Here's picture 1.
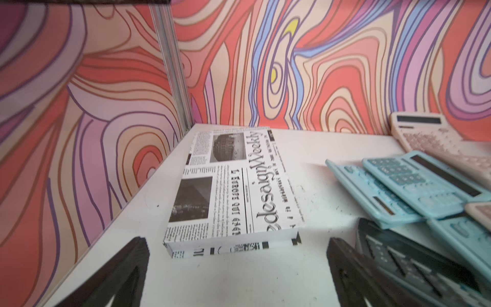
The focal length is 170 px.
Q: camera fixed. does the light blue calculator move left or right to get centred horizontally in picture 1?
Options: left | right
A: left
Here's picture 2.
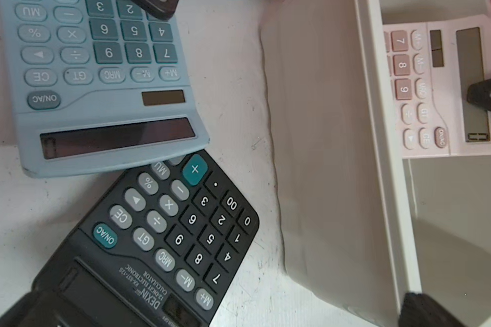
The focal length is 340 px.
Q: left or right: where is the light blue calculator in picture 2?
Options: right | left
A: left
